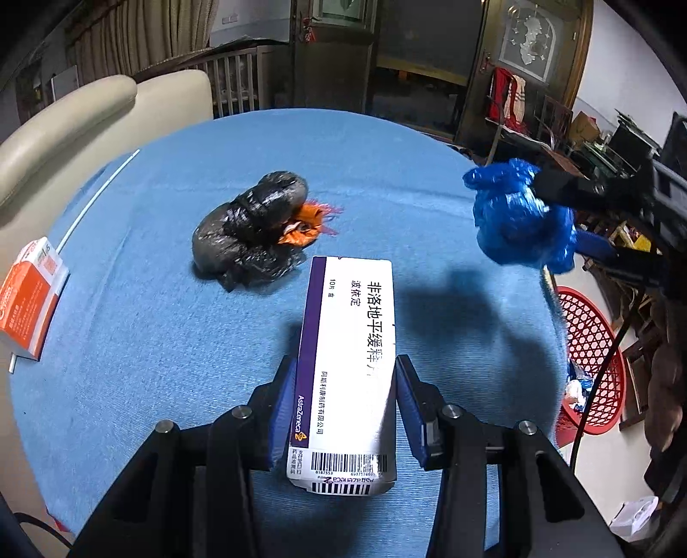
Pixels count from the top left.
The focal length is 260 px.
Operator: From the camera, how far is the spot at pixel (317, 80) in meters? Digits only.
Robot: 1.44
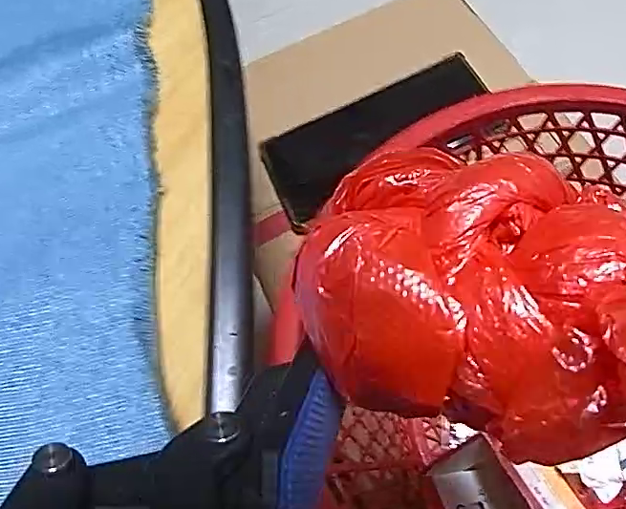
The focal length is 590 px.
Operator: From the camera, how far is the spot at pixel (577, 128) in meters? Digits only.
Robot: 0.24
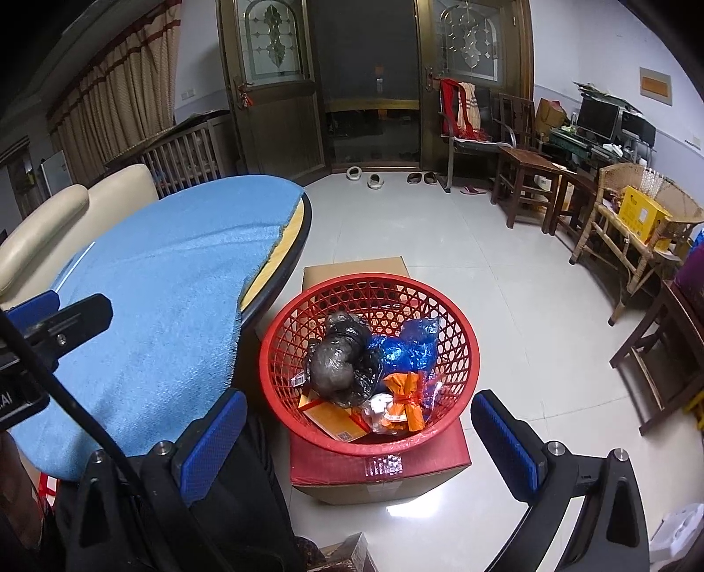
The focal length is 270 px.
Operator: From the camera, how far is the spot at pixel (460, 226) in meters? Digits only.
Robot: 1.60
